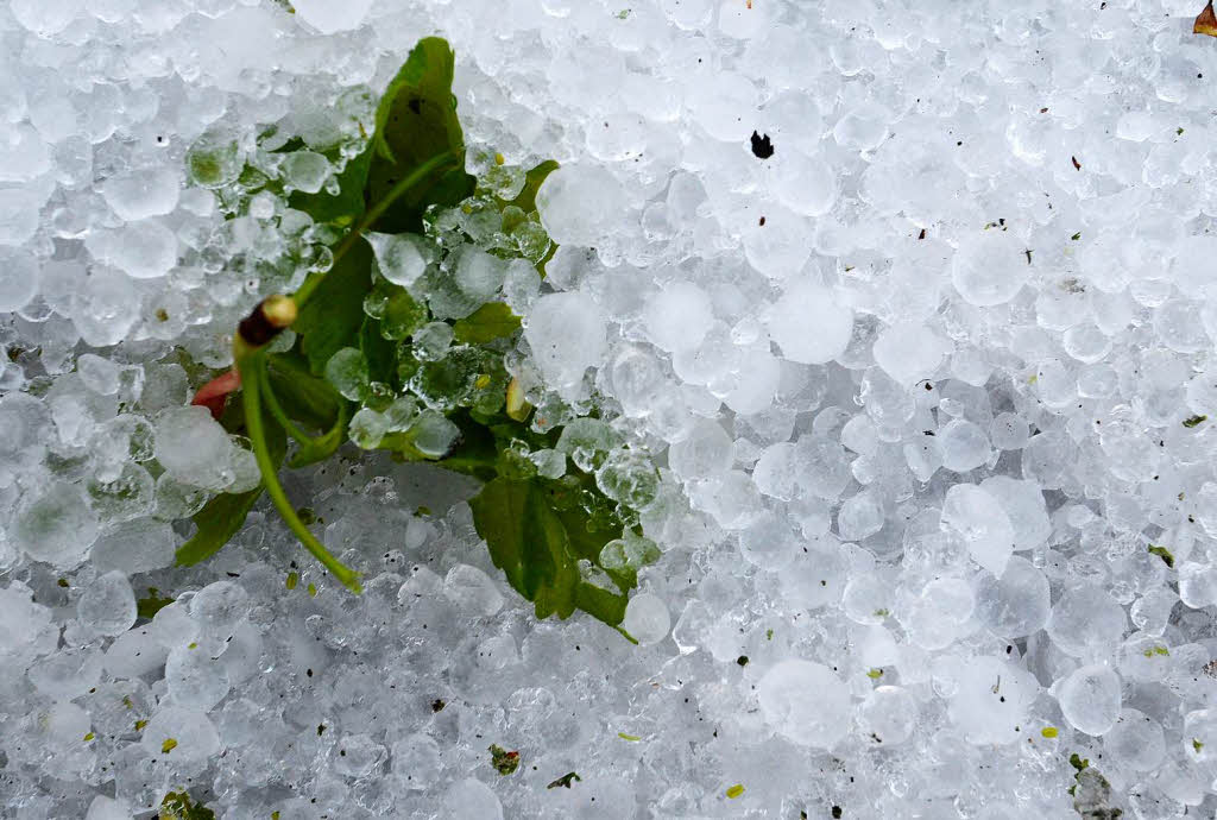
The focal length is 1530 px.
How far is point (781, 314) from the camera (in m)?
0.20
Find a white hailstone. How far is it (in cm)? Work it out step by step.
Pixel: (566, 338)
Opposite edges: (566, 294), (566, 391)
Apparent size = 391 - 294 = 97 px
Real size ≈ 1.2 cm
Depth = focal length * real size / apparent size = 1530 * 1.2 / 97 = 18.9 cm
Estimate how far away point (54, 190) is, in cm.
19.8
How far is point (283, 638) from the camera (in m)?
0.21
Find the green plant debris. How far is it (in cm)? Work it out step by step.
Pixel: (396, 365)
Opposite edges: (298, 142), (537, 613)
Apparent size = sqrt((537 - 298)^2 + (613 - 142)^2) = 528 px
Real size ≈ 6.8 cm
Depth = focal length * real size / apparent size = 1530 * 6.8 / 528 = 19.7 cm
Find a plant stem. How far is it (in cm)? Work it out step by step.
Pixel: (268, 468)
Opposite edges: (237, 357), (351, 591)
Apparent size = sqrt((351 - 237)^2 + (591 - 357)^2) = 260 px
Real size ≈ 3.1 cm
Depth = focal length * real size / apparent size = 1530 * 3.1 / 260 = 18.2 cm
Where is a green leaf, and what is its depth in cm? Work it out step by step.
Pixel: (418, 140)
Opposite edges: (407, 229), (432, 38)
Apparent size = sqrt((432 - 407)^2 + (229 - 38)^2) = 193 px
Real size ≈ 2.5 cm
Depth = focal length * real size / apparent size = 1530 * 2.5 / 193 = 19.8 cm
